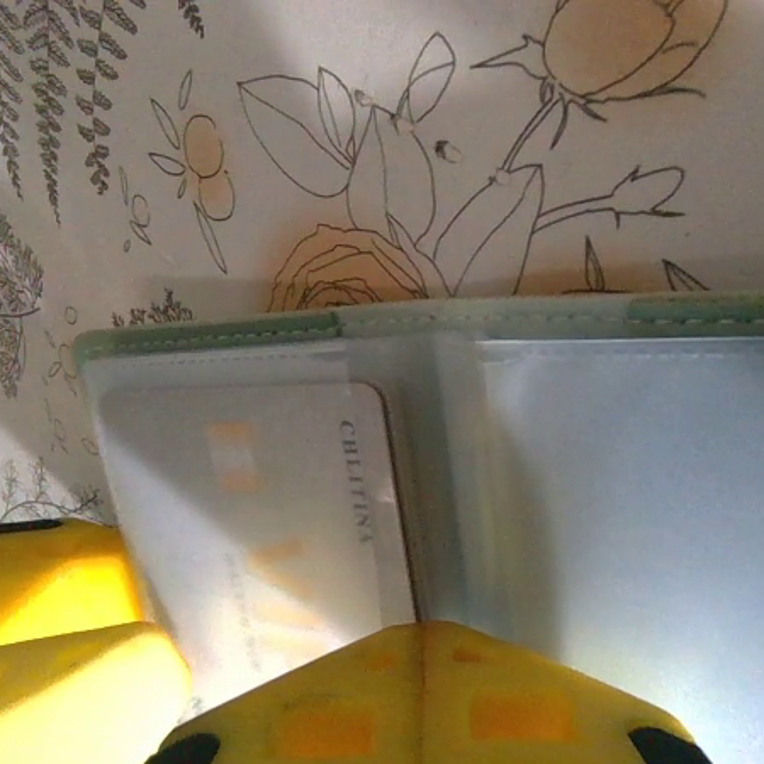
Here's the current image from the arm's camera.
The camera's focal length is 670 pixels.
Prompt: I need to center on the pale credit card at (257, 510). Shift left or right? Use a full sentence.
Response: To center on the pale credit card at (257, 510), the arm must translate left.

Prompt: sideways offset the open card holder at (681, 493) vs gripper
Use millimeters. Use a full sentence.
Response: For the fingers to line up with the open card holder at (681, 493), the hand should shift 27mm to the right.

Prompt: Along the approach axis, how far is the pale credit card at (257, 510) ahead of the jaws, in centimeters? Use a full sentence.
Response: Looking down the gripper's axis, the fingertips are behind the pale credit card at (257, 510) by 1.7cm.

